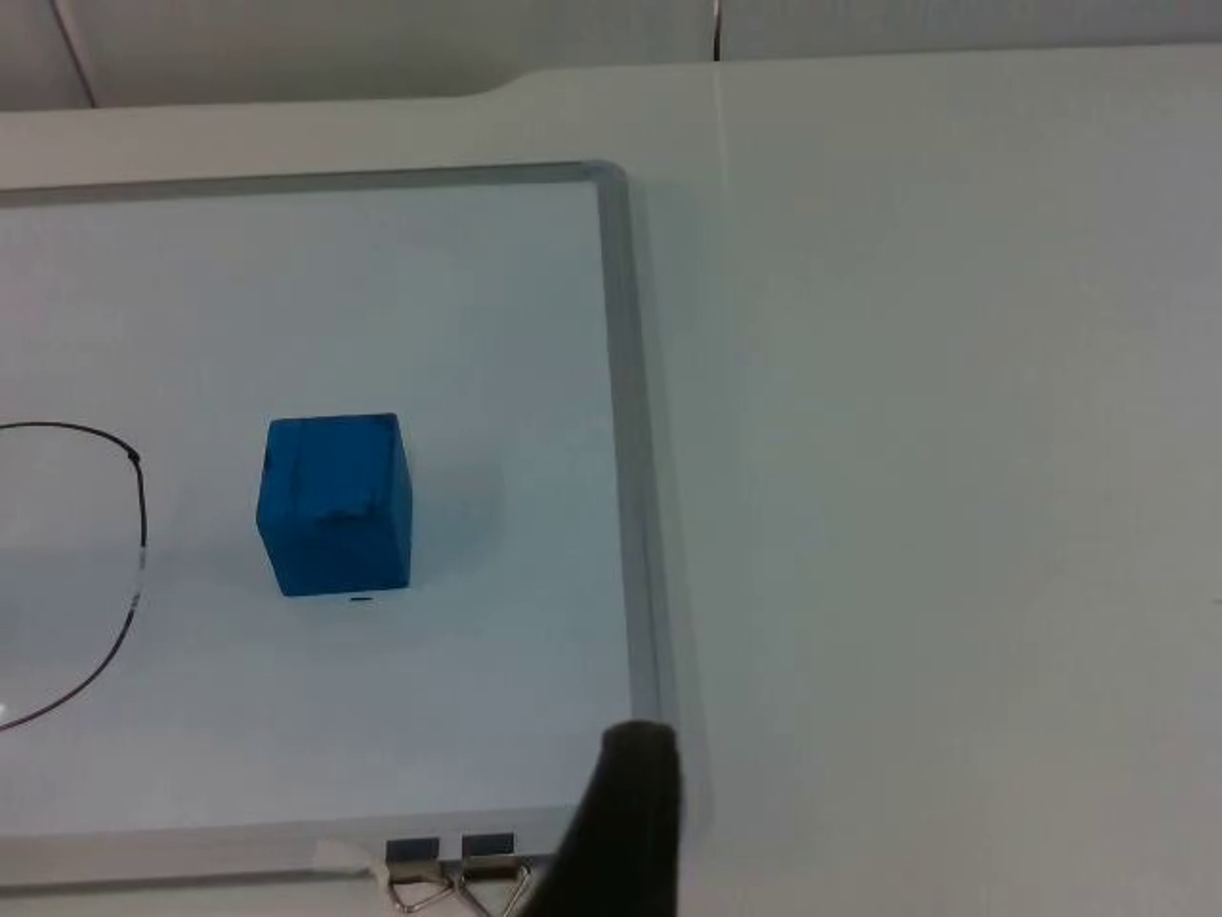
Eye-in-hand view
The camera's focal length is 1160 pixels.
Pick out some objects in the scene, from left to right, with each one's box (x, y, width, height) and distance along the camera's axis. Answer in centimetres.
- whiteboard: [0, 164, 664, 719], 41.9 cm
- blue cube: [256, 415, 156, 181], 41.7 cm
- black binder clip: [386, 837, 68, 78], 38.3 cm
- black binder clip: [456, 833, 75, 84], 38.2 cm

